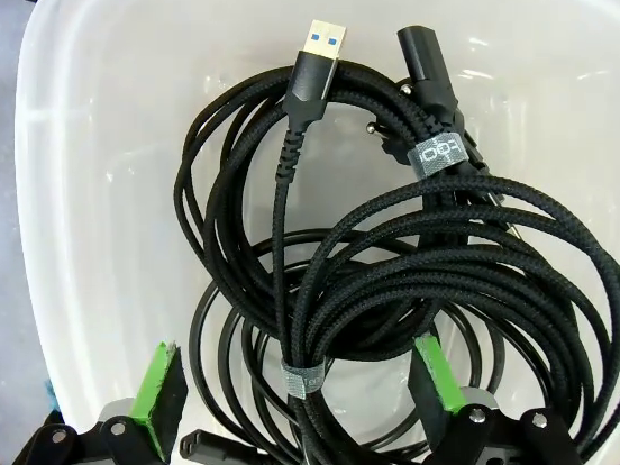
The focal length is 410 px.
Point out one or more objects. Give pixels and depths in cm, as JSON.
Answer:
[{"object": "small black connector", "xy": [221, 449], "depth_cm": 19.9}, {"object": "chunky black plug", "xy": [425, 62], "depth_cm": 13.1}, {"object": "USB plug", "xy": [318, 52], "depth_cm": 12.6}]

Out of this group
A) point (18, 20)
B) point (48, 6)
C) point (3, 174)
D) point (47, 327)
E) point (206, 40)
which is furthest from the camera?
point (3, 174)

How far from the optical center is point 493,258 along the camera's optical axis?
120 mm

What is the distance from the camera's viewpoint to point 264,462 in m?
0.22

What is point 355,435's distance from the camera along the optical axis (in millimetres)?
246

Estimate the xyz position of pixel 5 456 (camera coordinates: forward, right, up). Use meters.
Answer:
(1.607, -1.755, -1.285)

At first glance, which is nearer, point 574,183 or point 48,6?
point 48,6

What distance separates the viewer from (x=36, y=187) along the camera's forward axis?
10.4 cm

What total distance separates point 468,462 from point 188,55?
7.21 inches

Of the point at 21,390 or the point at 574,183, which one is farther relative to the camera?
the point at 21,390

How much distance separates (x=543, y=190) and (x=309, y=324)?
161 millimetres

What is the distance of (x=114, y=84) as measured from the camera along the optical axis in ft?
0.42

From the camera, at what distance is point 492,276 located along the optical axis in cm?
12.0

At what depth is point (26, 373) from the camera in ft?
4.66

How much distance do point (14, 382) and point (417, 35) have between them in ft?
6.81

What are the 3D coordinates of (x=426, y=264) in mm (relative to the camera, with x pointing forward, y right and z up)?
(124, 36, -10)

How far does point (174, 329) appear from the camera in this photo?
21.1 cm

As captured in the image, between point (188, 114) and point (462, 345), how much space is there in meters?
0.19
